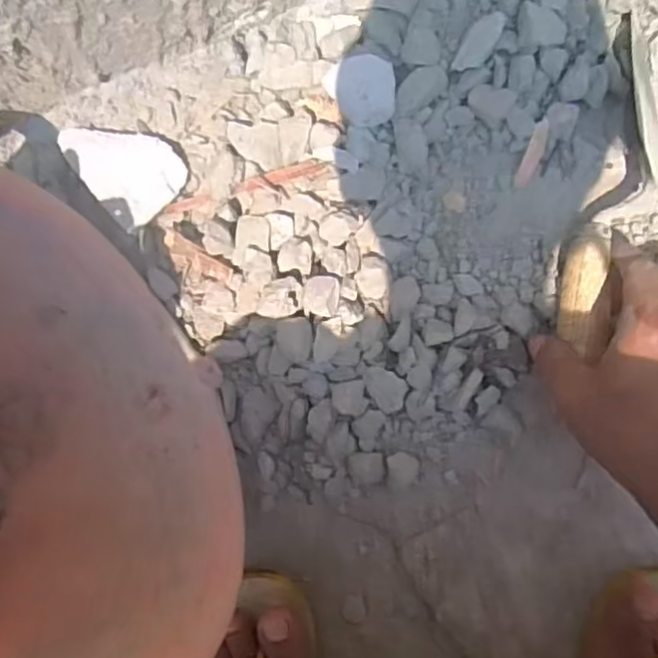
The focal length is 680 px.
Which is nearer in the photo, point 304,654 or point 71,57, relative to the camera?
point 71,57

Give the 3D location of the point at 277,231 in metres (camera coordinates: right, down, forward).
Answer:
(-0.032, -0.061, 0.424)

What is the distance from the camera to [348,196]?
1.413 ft

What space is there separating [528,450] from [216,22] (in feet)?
1.092

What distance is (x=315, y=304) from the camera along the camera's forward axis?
40.7cm

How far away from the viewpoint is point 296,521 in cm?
45.7

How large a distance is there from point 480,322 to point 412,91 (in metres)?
0.149

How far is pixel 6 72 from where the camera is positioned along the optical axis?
369 millimetres

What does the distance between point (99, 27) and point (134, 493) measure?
0.896 feet

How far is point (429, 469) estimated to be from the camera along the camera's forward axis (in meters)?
0.452

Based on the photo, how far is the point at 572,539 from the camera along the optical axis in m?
0.452

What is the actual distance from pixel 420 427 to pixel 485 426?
4.2cm

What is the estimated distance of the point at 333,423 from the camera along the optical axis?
1.423ft

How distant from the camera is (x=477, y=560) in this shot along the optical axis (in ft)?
1.500

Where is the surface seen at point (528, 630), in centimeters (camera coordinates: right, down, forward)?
(13.5, 20.3, 45.5)

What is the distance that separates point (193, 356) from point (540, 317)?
0.739 ft

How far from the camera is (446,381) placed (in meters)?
0.424

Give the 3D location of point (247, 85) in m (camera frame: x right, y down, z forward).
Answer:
(-0.052, -0.157, 0.434)

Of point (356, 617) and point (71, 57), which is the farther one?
point (356, 617)

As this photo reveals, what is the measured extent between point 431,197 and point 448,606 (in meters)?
0.274
